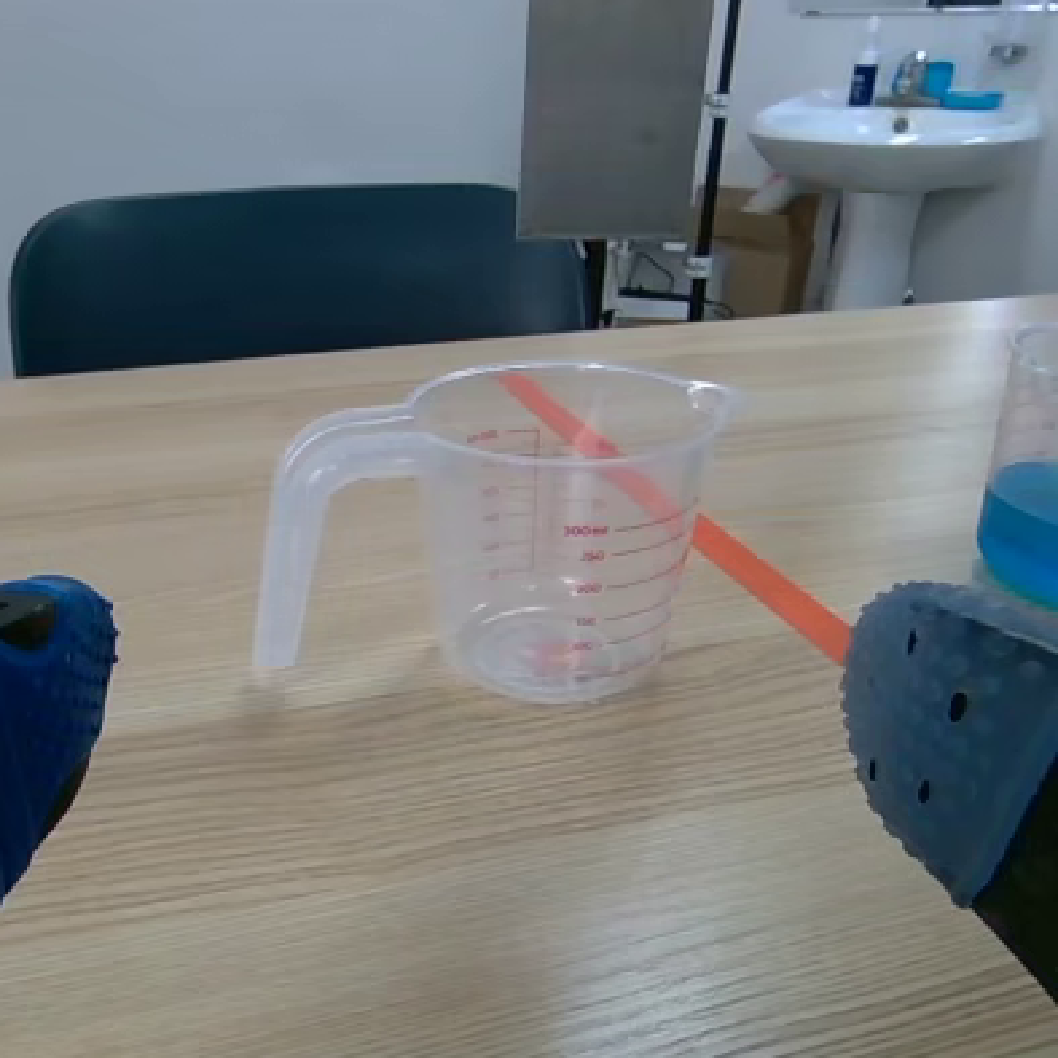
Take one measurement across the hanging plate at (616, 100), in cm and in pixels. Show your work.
Physical size: about 4.6 cm
Edges: (525, 103), (700, 112)
Apparent size = sqrt((700 - 525)^2 + (112 - 103)^2) = 175 px
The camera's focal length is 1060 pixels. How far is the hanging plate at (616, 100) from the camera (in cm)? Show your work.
Depth = focal length * physical size / apparent size = 1060 * 4.6 / 175 = 27.9 cm
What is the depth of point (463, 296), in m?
0.823
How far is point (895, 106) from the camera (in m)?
2.284
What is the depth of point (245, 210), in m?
0.789
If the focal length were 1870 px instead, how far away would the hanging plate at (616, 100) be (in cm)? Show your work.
Depth = focal length * physical size / apparent size = 1870 * 4.6 / 175 = 49.2 cm
